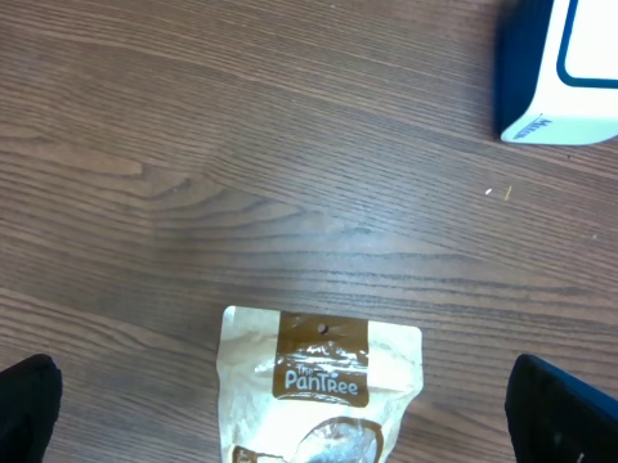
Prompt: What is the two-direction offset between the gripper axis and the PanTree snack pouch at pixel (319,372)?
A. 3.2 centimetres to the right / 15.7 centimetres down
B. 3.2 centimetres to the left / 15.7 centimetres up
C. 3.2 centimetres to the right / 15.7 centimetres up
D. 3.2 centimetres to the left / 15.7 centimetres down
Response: A.

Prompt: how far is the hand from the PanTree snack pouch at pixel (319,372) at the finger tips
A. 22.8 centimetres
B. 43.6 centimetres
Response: A.

